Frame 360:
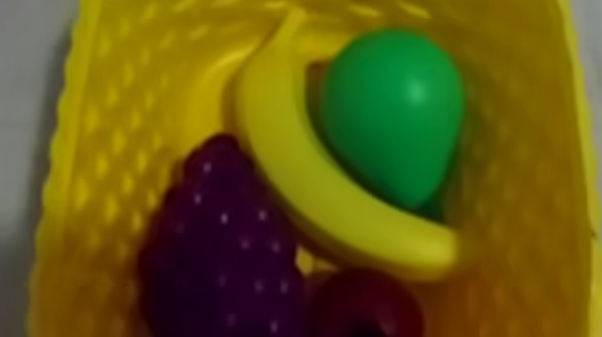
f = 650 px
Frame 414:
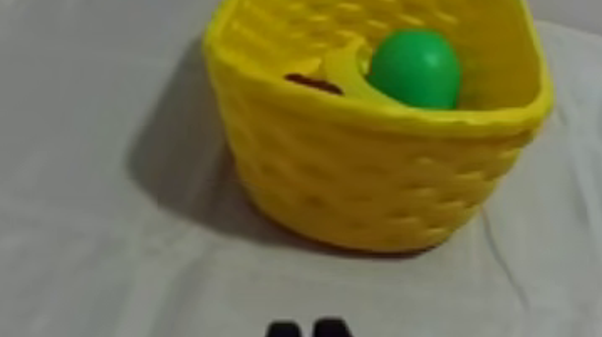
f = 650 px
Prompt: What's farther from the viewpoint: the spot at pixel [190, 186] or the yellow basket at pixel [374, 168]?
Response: From the camera's viewpoint, the farther of the spot at pixel [190, 186] and the yellow basket at pixel [374, 168] is the spot at pixel [190, 186].

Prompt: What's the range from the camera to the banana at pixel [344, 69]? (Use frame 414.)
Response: From where the picture was taken, the banana at pixel [344, 69] is about 46.0 cm away.

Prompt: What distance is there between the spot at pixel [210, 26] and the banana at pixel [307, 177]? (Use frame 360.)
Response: A string stretched from the spot at pixel [210, 26] to the banana at pixel [307, 177] would measure 10.2 cm.

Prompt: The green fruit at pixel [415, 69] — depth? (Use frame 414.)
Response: The camera is separated from the green fruit at pixel [415, 69] by 44.2 cm.

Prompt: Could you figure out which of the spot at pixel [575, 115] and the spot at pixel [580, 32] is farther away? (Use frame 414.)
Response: Between the spot at pixel [575, 115] and the spot at pixel [580, 32], the one lying at greater depth is the spot at pixel [580, 32].

